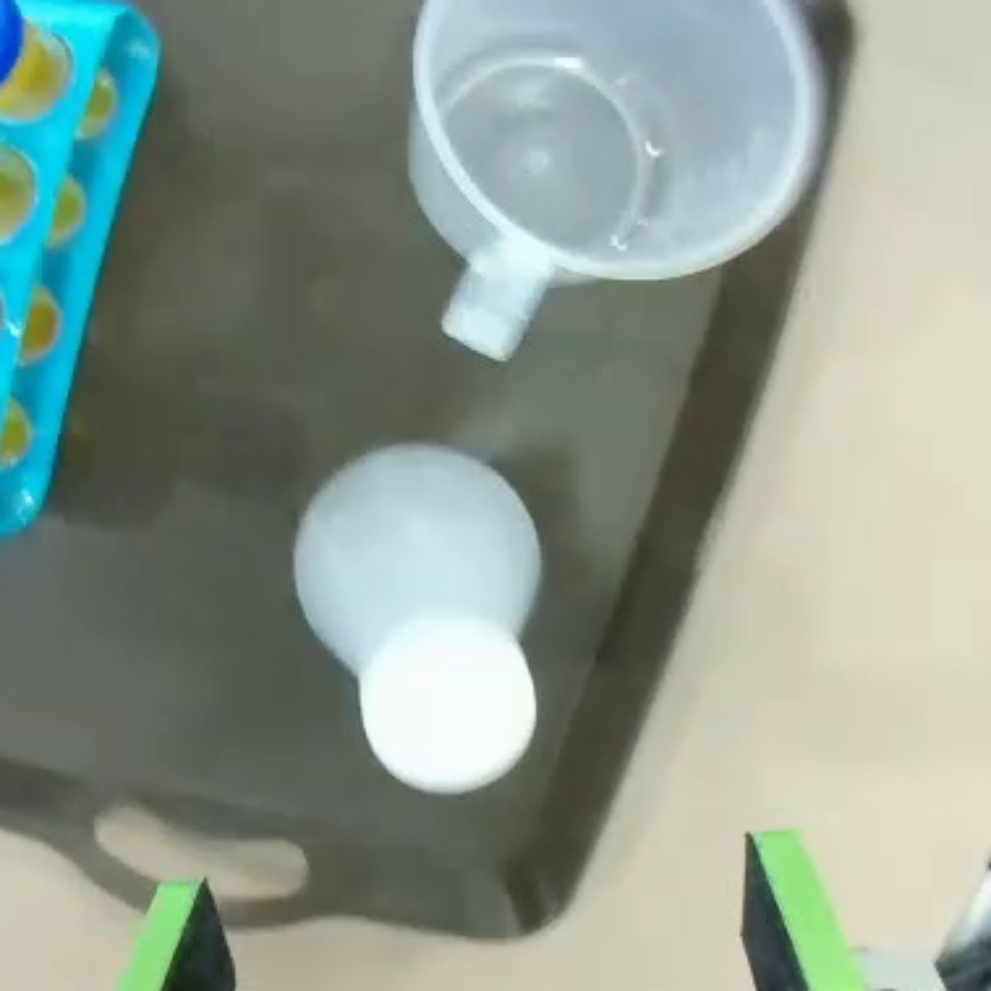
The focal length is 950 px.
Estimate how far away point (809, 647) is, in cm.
35.7
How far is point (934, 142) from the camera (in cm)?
29.5
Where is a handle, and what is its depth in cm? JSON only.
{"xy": [505, 281], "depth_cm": 21.5}
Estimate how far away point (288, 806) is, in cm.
36.5
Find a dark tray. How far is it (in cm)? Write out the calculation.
Pixel: (69, 673)
Edges: (79, 364), (689, 591)
Size in pixels = √((689 − 79)² + (591 − 364)²) = 651 px
Real size ≈ 22.7 cm
Depth = focal length × real size / size in pixels = 950 × 22.7 / 651 = 33.1 cm
